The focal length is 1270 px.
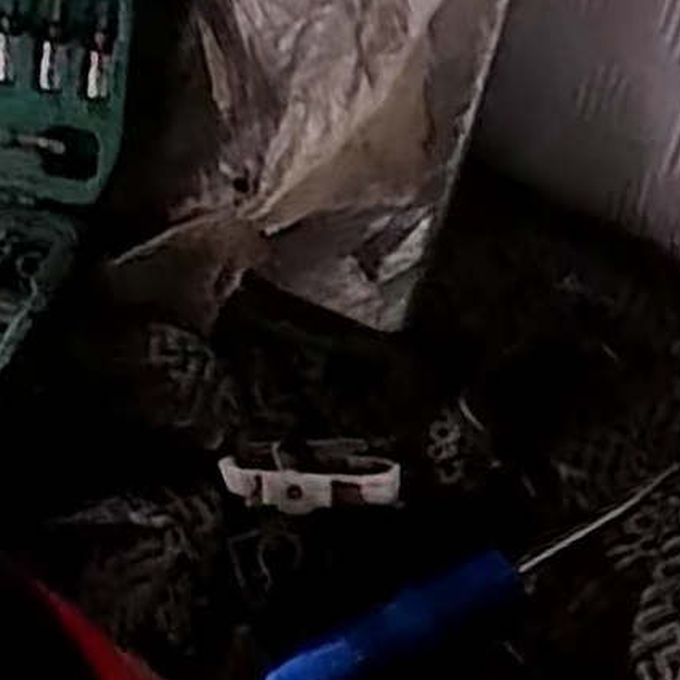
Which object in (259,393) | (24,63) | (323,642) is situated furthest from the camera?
(24,63)

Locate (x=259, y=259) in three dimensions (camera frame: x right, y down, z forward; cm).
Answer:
(-3.4, -3.3, 54.7)

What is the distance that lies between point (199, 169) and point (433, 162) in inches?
4.43

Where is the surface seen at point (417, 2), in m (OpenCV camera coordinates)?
(0.030, -0.126, 0.489)

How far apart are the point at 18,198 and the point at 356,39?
0.558ft

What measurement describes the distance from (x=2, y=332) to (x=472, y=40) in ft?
0.730

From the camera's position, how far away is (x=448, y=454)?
508 millimetres

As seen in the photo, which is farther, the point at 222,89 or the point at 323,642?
the point at 222,89

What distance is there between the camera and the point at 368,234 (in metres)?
0.525

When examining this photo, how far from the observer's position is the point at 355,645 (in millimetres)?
440

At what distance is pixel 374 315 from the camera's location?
541mm

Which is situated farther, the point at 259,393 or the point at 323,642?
the point at 259,393

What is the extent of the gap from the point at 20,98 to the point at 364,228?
0.553 feet

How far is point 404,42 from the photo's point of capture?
49.2 cm

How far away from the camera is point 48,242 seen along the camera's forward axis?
0.560 meters

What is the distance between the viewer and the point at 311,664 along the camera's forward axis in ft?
1.431

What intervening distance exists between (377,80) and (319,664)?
0.221 meters

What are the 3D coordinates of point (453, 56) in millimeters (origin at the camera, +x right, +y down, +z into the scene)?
(43, -106, 487)

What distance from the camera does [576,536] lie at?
1.532 ft

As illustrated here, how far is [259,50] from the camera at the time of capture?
0.540m

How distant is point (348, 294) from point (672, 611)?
189mm

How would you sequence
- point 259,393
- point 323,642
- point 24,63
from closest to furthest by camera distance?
point 323,642
point 259,393
point 24,63
